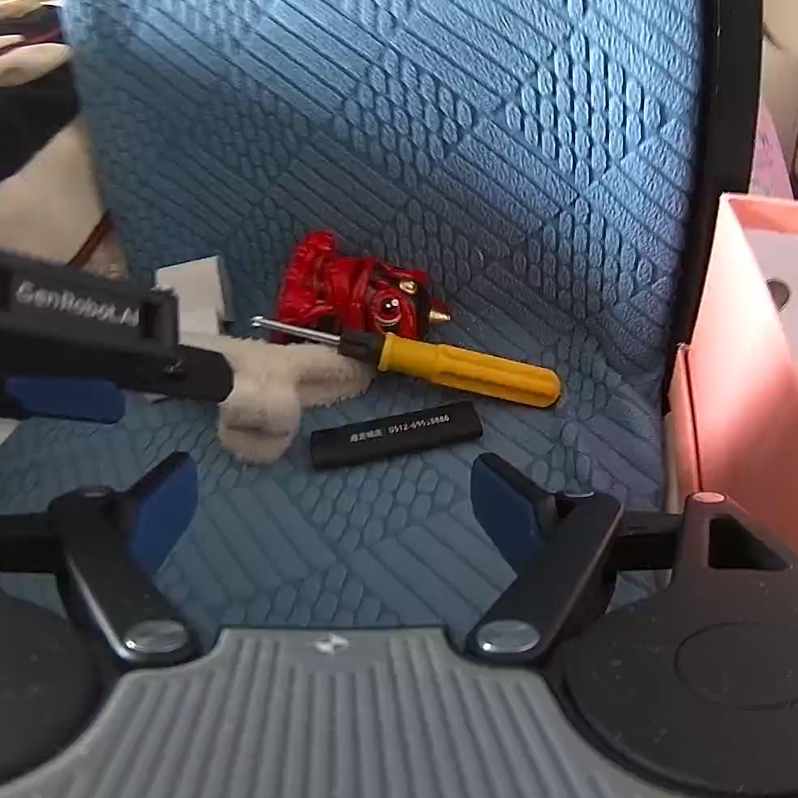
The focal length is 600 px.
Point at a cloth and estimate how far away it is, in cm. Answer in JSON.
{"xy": [277, 387], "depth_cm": 28.1}
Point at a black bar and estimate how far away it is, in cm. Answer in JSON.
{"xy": [395, 433], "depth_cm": 28.1}
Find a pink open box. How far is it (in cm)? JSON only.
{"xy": [753, 403], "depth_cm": 15.8}
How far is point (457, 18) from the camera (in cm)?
24.0
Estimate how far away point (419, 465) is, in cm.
27.2
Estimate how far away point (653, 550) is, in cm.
8.2
